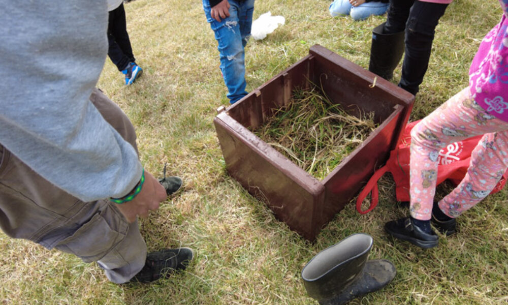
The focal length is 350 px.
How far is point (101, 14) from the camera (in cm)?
58.3
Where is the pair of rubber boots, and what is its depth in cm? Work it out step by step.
Location: (385, 52)
Opposite edges: (382, 77), (385, 22)
Apparent size = √((385 − 382)² + (77 − 22)²) = 55 px
Physical size ≈ 22.3 cm
Depth = focal length × physical size ÷ apparent size = 350 × 22.3 ÷ 55 = 141.9 cm
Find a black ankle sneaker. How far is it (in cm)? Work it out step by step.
Location: (163, 264)
Opposite edges: (129, 280), (192, 251)
Apparent size = √((192 − 129)² + (280 − 251)²) = 69 px
Physical size ≈ 22.0 cm
Depth = focal length × physical size ÷ apparent size = 350 × 22.0 ÷ 69 = 111.6 cm
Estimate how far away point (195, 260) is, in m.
1.120
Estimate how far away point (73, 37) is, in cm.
55.3
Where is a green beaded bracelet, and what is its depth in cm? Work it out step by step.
Location: (132, 192)
Opposite edges: (117, 204), (144, 179)
Apparent size = √((144 − 117)² + (204 − 179)²) = 37 px
Physical size ≈ 8.0 cm
Depth = focal length × physical size ÷ apparent size = 350 × 8.0 ÷ 37 = 75.7 cm
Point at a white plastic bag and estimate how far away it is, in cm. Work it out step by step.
Location: (265, 25)
Opposite edges: (250, 34), (281, 16)
Apparent size = √((281 − 250)² + (34 − 16)²) = 36 px
Physical size ≈ 20.2 cm
Depth = focal length × physical size ÷ apparent size = 350 × 20.2 ÷ 36 = 196.4 cm
